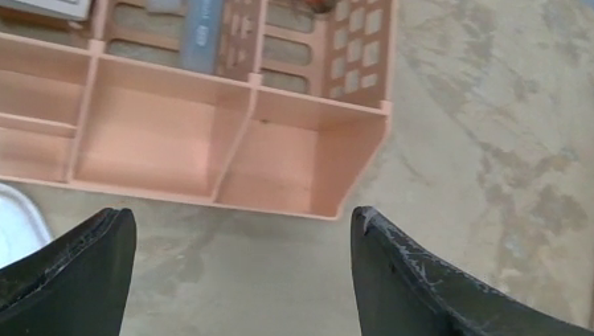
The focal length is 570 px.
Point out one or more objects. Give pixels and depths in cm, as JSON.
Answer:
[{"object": "orange divided tray", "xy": [163, 132], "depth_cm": 32.9}]

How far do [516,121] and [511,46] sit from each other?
0.06 metres

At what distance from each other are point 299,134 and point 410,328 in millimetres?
305

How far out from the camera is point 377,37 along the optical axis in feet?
1.11

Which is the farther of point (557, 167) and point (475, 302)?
point (557, 167)

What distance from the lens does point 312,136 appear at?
1.301 feet

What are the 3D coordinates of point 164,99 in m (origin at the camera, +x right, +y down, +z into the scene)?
(-0.078, -0.040, 0.330)

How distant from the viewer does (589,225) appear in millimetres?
509

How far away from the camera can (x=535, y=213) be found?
1.588 ft

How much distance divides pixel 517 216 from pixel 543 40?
15.7cm

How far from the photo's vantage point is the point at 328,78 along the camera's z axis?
0.39 metres

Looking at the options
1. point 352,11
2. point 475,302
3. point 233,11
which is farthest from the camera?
point 352,11

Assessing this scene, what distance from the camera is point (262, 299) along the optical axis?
0.38 m

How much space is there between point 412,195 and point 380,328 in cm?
32.6

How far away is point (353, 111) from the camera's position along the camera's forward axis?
12.57 inches

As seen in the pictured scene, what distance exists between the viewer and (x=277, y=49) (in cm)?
39.0

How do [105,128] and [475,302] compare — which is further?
[105,128]

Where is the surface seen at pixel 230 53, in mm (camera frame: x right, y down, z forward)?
(-40, -69, 335)
